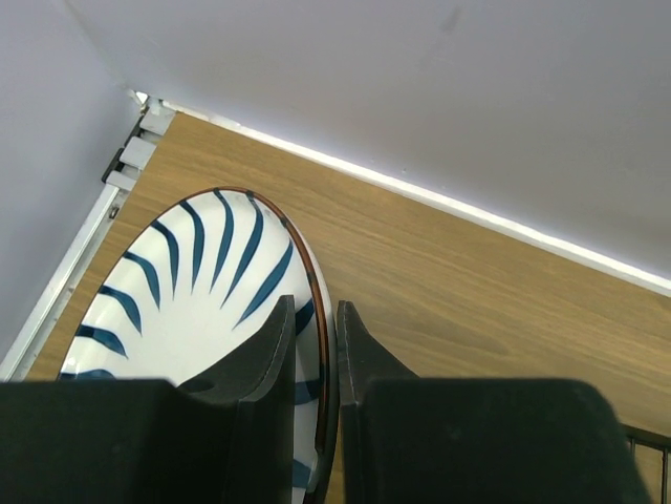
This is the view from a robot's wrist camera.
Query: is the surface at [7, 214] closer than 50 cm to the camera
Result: yes
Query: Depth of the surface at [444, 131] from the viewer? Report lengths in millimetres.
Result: about 218 mm
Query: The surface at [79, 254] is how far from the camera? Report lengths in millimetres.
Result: about 279 mm
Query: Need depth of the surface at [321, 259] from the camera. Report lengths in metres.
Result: about 0.261 m
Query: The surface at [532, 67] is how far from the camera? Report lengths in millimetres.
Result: about 161 mm
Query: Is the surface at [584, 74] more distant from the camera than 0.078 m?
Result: yes
